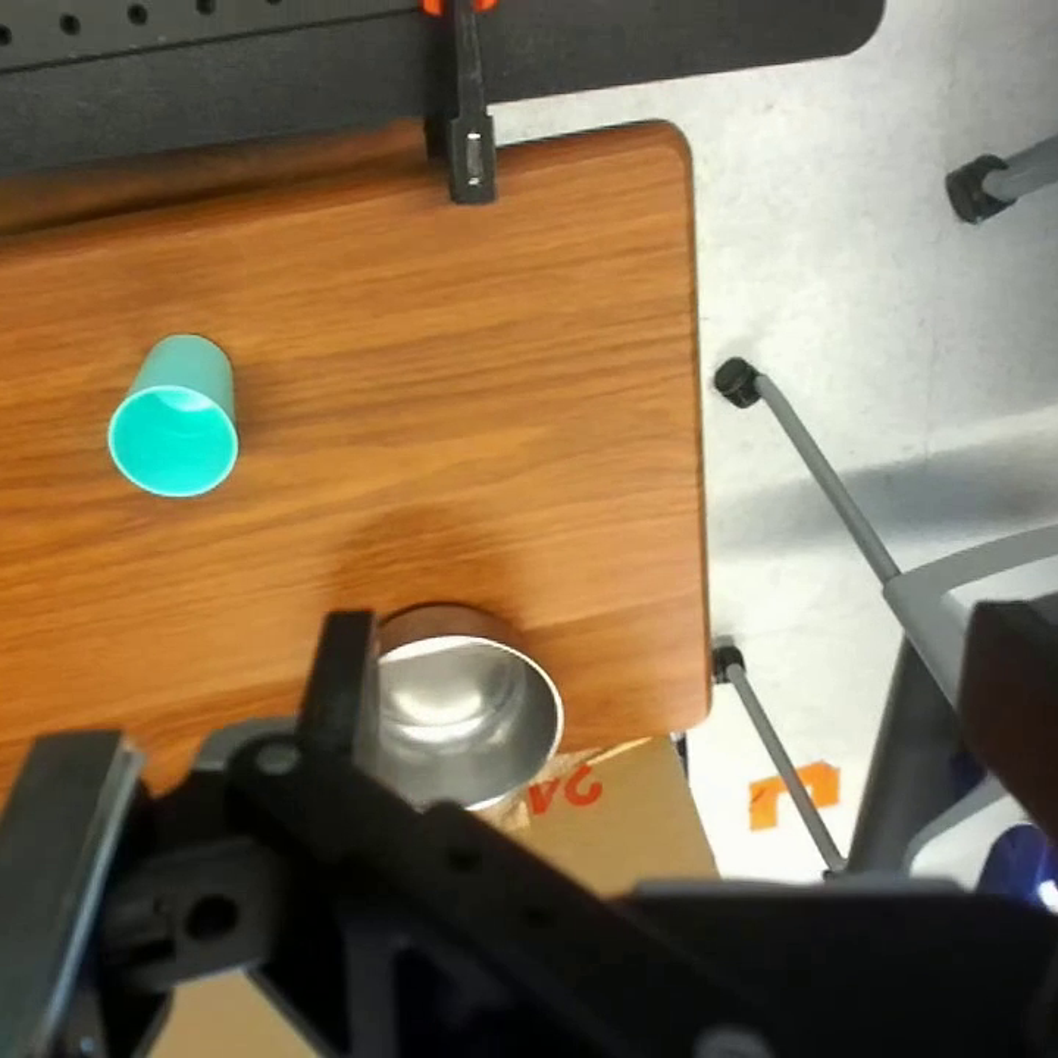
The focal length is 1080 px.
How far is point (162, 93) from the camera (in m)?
0.418
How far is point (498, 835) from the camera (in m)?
0.094
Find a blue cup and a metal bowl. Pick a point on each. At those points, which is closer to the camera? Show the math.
Blue cup: pixel (171, 423), depth ≈ 42.2 cm
Metal bowl: pixel (465, 692), depth ≈ 58.8 cm
Compare the depths: 42.2 < 58.8
Answer: blue cup
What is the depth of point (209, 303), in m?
0.462
